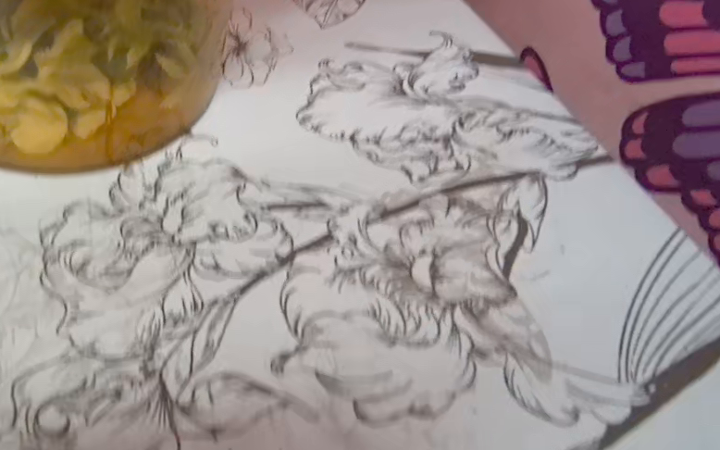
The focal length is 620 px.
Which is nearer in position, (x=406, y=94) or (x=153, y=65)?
(x=153, y=65)

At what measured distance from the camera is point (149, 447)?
17.5 centimetres

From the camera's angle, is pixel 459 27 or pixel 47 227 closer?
pixel 47 227

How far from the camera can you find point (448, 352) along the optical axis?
0.231 m

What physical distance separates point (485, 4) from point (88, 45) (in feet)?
1.013

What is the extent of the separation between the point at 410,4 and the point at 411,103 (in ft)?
0.277

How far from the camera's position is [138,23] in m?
0.203

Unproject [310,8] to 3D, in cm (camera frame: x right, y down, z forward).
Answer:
(-2.8, -11.0, 34.7)

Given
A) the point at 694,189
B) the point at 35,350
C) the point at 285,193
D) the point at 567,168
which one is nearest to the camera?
the point at 35,350

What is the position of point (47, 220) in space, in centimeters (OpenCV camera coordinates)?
(-11.5, -0.1, 21.2)

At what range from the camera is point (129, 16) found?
7.81 inches

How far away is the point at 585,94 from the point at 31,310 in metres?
0.318

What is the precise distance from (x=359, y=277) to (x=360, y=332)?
0.073 feet

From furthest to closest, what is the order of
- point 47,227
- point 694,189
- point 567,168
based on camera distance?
point 694,189, point 567,168, point 47,227

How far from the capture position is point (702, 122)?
34.6 cm

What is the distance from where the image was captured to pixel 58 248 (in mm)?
206

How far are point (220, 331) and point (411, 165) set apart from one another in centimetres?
11.7

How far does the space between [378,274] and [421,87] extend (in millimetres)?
116

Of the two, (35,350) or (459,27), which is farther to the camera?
(459,27)

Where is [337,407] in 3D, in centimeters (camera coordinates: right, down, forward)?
(-0.9, 5.3, 20.4)

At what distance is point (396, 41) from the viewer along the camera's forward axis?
1.134 ft

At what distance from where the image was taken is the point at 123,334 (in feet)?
0.637

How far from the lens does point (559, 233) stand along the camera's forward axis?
11.13 inches
